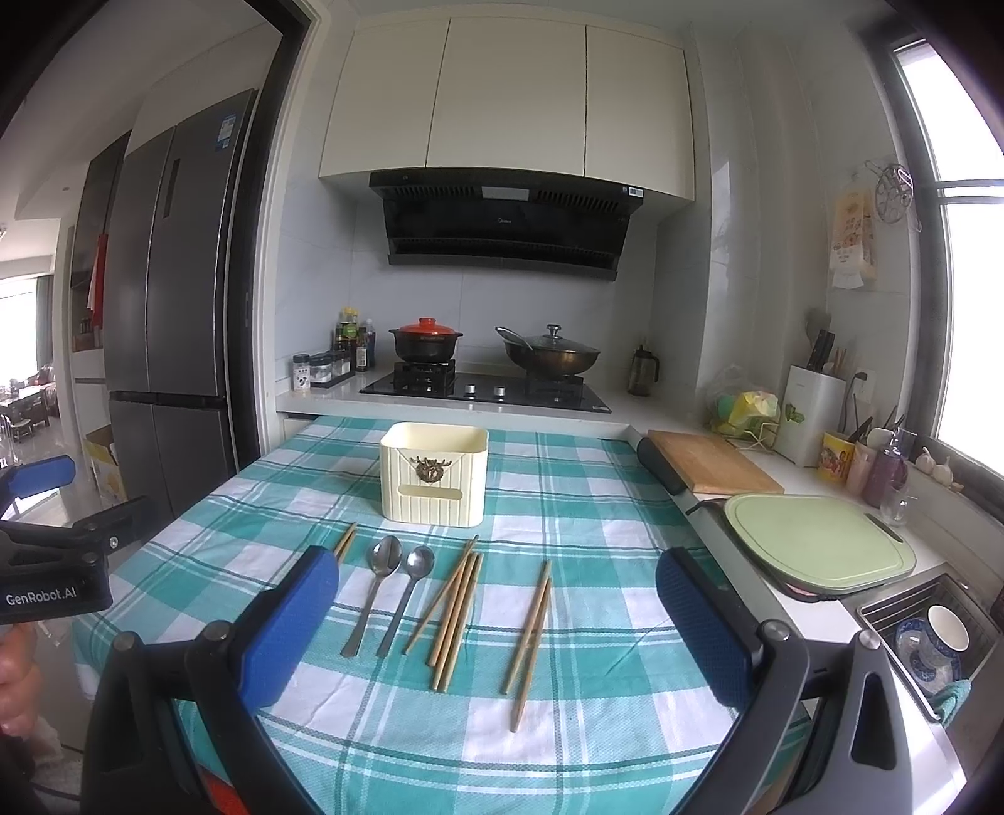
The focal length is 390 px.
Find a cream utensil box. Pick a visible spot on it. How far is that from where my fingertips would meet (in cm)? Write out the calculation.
Where the fingertips would meet: pixel (498, 540), depth ≈ 12.9 cm
Cream utensil box: pixel (433, 468), depth ≈ 55.4 cm
Forward = object depth - fingertip depth = 55.4 - 12.9 = 42.5 cm
Right of the fingertips ≈ -9.0 cm
Down from the fingertips ≈ 1.4 cm
Total distance = √(forward² + right² + down²) = √(42.5² + (-9.0)² + 1.4²) = 43.5 cm
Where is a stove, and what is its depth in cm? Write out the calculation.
Pixel: (433, 380)
Edges: (388, 375), (593, 392)
Size in pixels = √((593 - 388)² + (392 - 375)²) = 206 px
Actual size ≈ 71.2 cm
Distance = focal length × actual size / size in pixels = 390 × 71.2 / 206 = 134.8 cm
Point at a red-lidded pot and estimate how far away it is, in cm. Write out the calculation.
Pixel: (423, 340)
Edges: (395, 340), (456, 340)
Size in pixels = 456 - 395 = 61 px
Actual size ≈ 20.4 cm
Distance = focal length × actual size / size in pixels = 390 × 20.4 / 61 = 130.4 cm
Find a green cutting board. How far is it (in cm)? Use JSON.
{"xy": [814, 538], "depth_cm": 43.0}
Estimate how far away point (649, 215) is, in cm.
126.3
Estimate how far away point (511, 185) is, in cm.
104.0
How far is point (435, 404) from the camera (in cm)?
104.6
